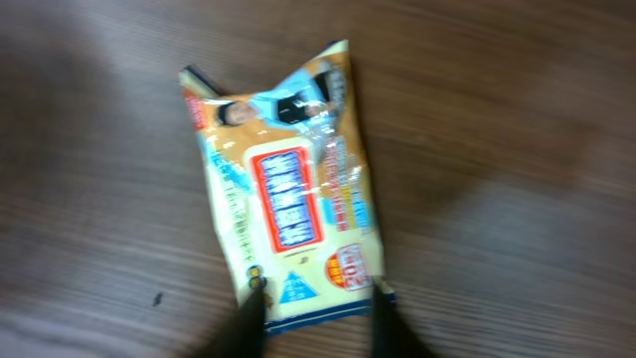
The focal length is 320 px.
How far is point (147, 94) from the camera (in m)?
0.265
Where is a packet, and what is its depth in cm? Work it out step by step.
Pixel: (279, 137)
Edges: (268, 90), (309, 324)
Size in pixels = √((309 - 268)² + (324 - 90)²) = 238 px
True size ≈ 19.4 cm
Depth = focal length × true size / size in pixels = 320 × 19.4 / 238 = 26.1 cm
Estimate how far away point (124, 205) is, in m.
0.273
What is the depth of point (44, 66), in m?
0.256
